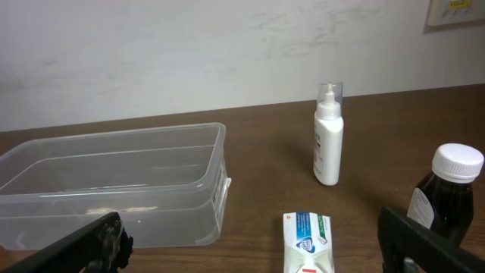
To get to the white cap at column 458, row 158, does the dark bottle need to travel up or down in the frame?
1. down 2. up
2. up
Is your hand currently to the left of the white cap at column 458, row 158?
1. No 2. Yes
2. Yes
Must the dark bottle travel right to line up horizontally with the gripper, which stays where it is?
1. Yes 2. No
2. No
